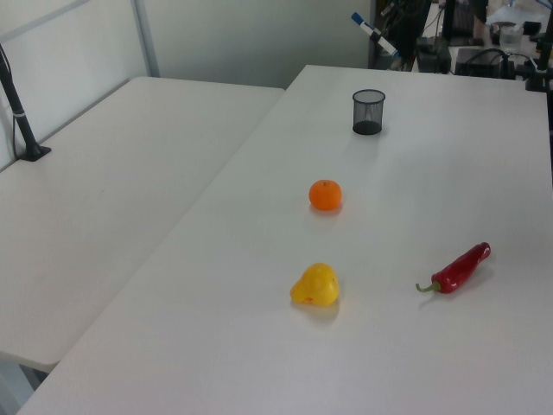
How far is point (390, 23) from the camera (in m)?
1.174
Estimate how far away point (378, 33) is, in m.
1.209
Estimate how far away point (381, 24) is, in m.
1.153
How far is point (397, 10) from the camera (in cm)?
114.8
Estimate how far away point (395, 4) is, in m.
1.127
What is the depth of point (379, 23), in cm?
115.6
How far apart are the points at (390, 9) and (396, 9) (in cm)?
1.1
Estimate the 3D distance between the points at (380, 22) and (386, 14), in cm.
2.5
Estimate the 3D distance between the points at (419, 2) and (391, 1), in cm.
5.8
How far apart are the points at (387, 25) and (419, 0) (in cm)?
9.0
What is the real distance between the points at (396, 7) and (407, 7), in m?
0.049
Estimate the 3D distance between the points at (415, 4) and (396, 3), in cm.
4.0
